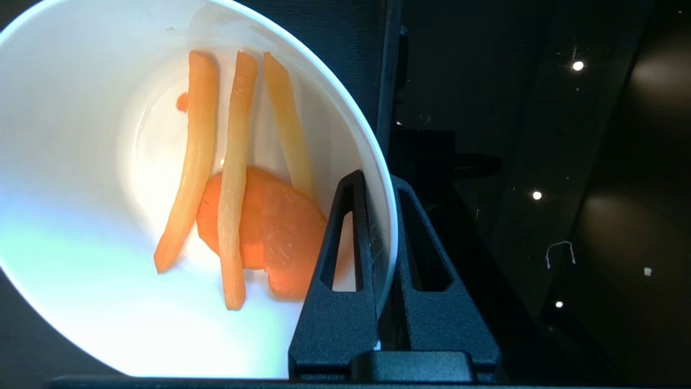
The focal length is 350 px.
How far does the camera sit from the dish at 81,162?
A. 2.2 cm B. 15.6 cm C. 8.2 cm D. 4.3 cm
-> B.
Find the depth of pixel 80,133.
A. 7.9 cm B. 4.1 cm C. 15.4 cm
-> C.
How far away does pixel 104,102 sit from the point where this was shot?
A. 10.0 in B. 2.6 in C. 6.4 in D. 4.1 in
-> C.
